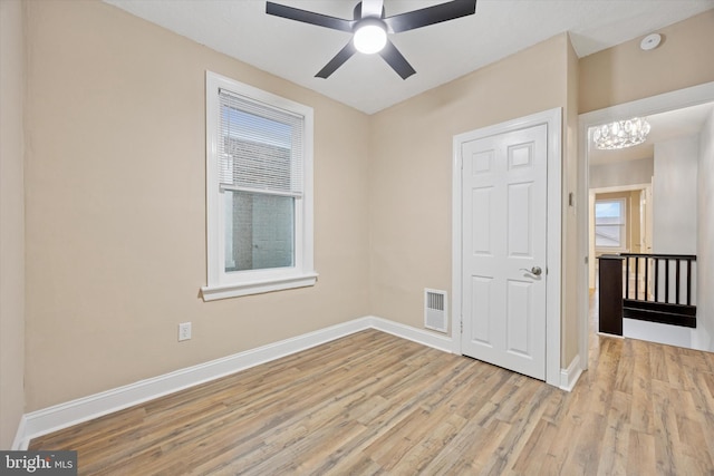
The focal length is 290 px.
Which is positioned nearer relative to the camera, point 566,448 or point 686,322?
point 566,448

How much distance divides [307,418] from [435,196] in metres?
2.41

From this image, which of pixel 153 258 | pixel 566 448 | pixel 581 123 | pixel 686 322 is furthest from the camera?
pixel 686 322

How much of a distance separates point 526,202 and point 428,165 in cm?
111

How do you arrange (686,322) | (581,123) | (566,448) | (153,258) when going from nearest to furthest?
(566,448), (153,258), (581,123), (686,322)

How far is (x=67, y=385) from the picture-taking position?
186cm

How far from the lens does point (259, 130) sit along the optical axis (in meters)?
2.84

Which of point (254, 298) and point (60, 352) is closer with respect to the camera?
point (60, 352)

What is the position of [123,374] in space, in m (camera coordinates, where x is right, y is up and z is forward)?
(-1.66, -0.97, 2.05)

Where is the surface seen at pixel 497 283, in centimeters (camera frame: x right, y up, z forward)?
(131, -43, 270)

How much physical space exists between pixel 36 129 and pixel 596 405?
13.6 feet

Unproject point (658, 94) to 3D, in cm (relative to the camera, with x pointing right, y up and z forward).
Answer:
(233, 111, 223)

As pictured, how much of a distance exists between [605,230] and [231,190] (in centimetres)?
973

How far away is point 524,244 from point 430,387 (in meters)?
1.46

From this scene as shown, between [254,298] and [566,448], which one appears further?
[254,298]

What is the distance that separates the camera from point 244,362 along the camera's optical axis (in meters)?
2.65

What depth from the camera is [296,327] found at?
121 inches

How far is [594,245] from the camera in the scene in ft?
24.5

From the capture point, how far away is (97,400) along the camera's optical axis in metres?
1.94

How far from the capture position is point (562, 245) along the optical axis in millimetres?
2320

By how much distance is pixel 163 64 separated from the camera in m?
2.22

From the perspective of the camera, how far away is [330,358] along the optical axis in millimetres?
2887

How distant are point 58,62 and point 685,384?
5144mm
